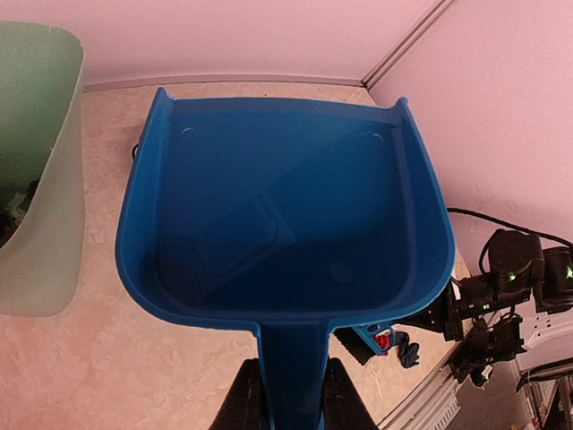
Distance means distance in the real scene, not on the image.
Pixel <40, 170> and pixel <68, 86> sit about 0.172 m from each other.
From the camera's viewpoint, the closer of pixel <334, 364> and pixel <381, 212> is pixel <334, 364>.
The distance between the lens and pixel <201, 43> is 0.518 m.
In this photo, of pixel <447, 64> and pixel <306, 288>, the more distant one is pixel <447, 64>.
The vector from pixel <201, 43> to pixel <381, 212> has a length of 0.543 m.
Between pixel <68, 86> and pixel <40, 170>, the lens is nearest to pixel <68, 86>.
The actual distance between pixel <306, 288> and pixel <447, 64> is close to 0.841 m.
